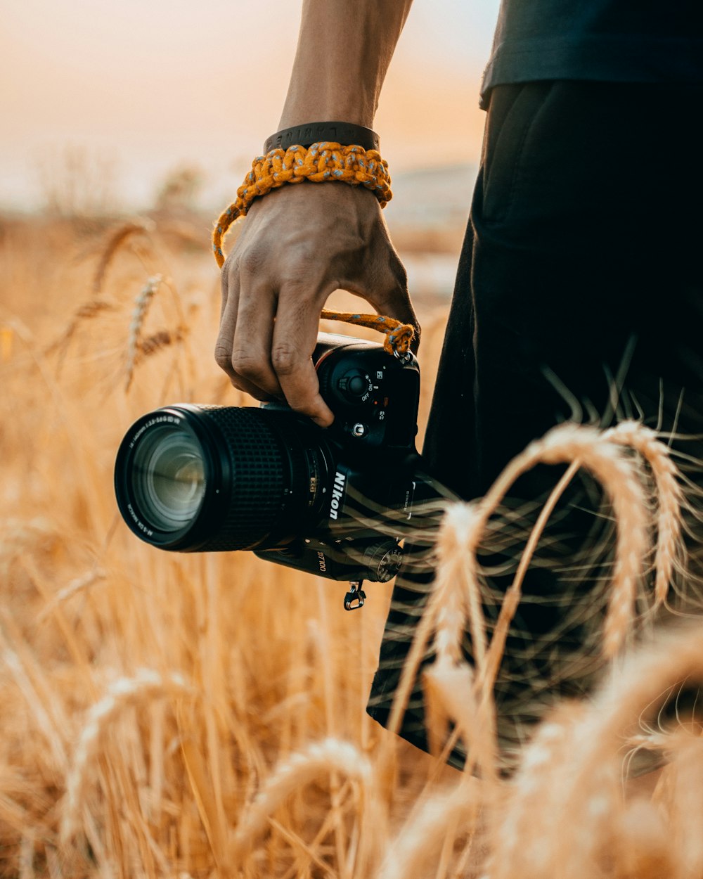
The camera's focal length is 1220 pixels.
To pick up the camera lens located at (221,477), how wide is it across (inches)?
3.0 in
Tell me how long the camera lens located at (221,477) is, end to end. Give it in inches.
4.5 in
Looking at the picture, what's the actual width of the black dslr camera located at (287,473) (inches)?
6.0 in
I'd like the real length of the focus ring located at (249,478), please. Give it in inches.
2.9 in
I'm curious how long the black rubber wristband located at (323,134) is. Give it in inches.
2.4 in
How long does the lens front element located at (168,477) measure from end to end (inches)?
2.3 in
